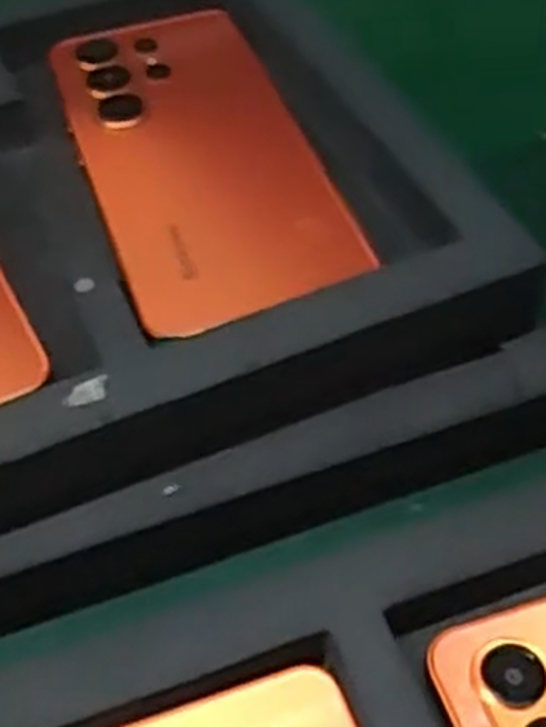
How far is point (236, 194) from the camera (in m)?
0.38
